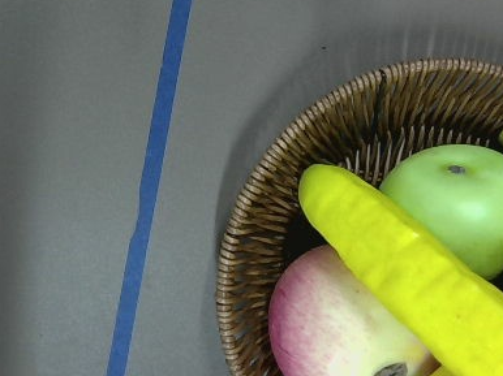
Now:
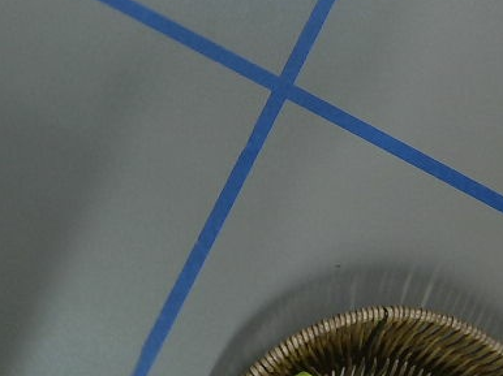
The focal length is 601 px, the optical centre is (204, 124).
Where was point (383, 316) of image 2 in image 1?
[381, 79]
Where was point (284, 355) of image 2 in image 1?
[284, 150]
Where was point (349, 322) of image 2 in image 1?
[345, 95]
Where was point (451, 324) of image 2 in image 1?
[459, 66]
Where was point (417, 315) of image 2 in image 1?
[419, 67]
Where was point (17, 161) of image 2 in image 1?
out of view
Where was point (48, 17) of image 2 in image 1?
out of view
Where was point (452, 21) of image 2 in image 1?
out of view
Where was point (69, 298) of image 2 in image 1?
[46, 162]
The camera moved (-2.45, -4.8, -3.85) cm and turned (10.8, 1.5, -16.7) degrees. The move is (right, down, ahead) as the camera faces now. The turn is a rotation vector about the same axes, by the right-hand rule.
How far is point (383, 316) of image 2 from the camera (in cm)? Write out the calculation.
Same point in image 1: (381, 79)
Lens distortion: small
With the camera's turn undone = (381, 79) rotated by (-10.8, -1.5, 16.7) degrees = (355, 242)
Shift in y = 242 - 316 = -74 px
Pixels from centre = 242 - 124 = 118 px
Depth = (focal length * move down - pixels from centre * move ahead) / shift = (601 * (-4.8) - 118 * (-3.85)) / (-74) = (-2884.8 - (-454.3)) / (-74) = -2430.5 / (-74) = 32.8 cm
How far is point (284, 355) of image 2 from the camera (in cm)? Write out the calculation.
Same point in image 1: (284, 150)
Lens distortion: small
With the camera's turn undone = (284, 150) rotated by (-10.8, -1.5, 16.7) degrees = (242, 284)
Shift in y = 284 - 355 = -71 px
Pixels from centre = 284 - 124 = 160 px
Depth = (focal length * move down - pixels from centre * move ahead) / shift = (601 * (-4.8) - 160 * (-3.85)) / (-71) = (-2884.8 - (-616)) / (-71) = -2268.8 / (-71) = 32.0 cm
